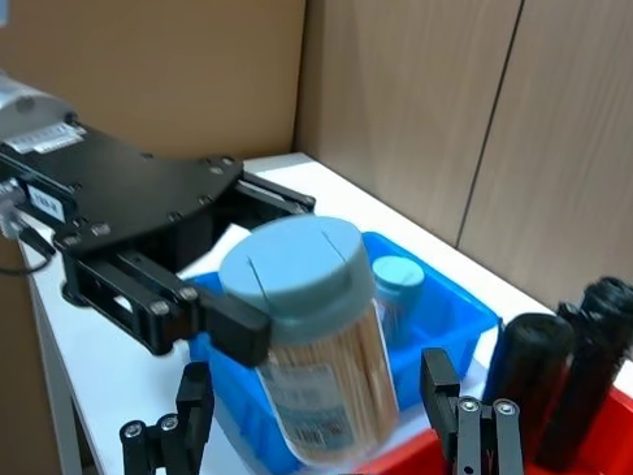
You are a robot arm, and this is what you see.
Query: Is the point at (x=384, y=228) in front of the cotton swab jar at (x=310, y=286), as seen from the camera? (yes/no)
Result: no
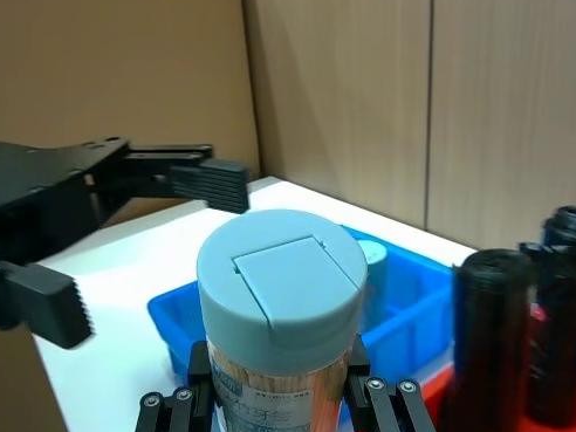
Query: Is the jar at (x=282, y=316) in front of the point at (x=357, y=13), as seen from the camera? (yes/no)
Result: yes
